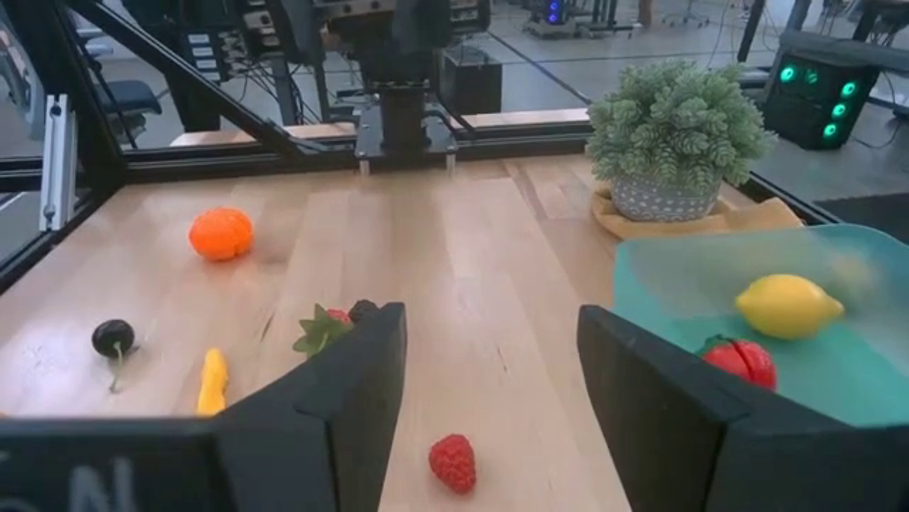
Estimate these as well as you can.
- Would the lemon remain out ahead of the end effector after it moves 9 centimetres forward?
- yes
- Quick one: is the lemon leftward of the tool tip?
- no
